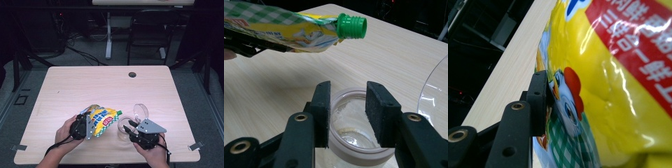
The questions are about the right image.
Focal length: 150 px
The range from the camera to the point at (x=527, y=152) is 5.0 cm.
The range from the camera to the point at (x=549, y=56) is 9.0 cm.
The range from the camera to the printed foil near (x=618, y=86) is 5.0 cm.
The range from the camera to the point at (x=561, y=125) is 8.8 cm.
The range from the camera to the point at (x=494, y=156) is 4.8 cm.
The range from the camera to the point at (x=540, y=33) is 37.7 cm.
